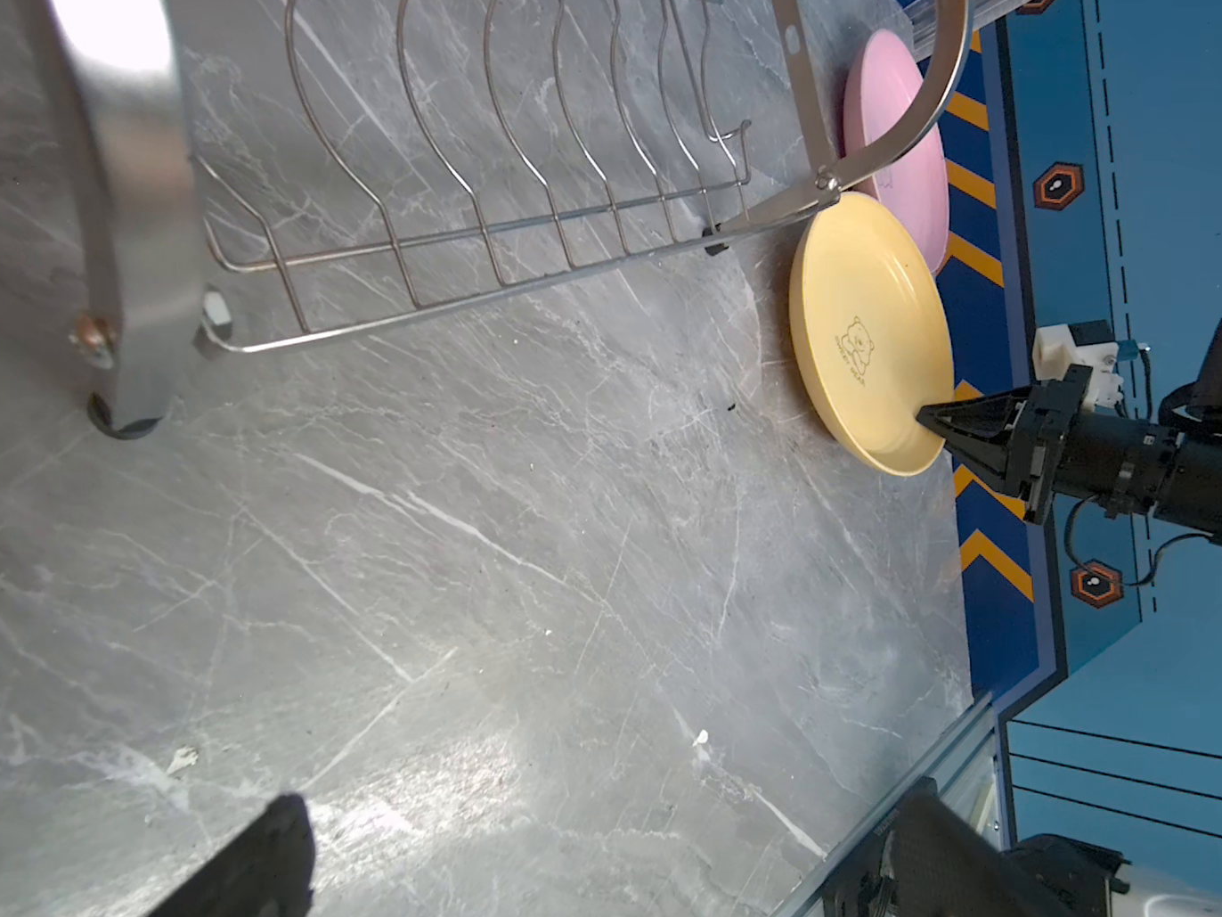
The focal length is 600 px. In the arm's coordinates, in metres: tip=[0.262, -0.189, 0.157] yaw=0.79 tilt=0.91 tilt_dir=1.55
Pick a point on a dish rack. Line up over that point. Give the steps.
Dish rack: at (158, 201)
Spot straight below the gripper: (300, 692)
Error right in the picture ~ -0.060 m
Error up in the picture ~ 0.082 m
Picture right, in the arm's axes = (cos(yaw), sin(yaw)) = (cos(0.79), sin(0.79)) = (0.704, 0.710)
Picture up, in the arm's axes = (-sin(yaw), cos(yaw)) = (-0.710, 0.704)
Move = error right * picture right + error up * picture up = -0.060 * (0.704, 0.710) + 0.082 * (-0.710, 0.704) = (-0.100, 0.015) m
Goal = tip + move = (0.262, -0.189) + (-0.100, 0.015) = (0.162, -0.174) m
Distance to move = sqrt((-0.100)**2 + 0.015**2) = 0.101 m
Already lined up (within 0.02 m)? 0.101 >= 0.02, so no
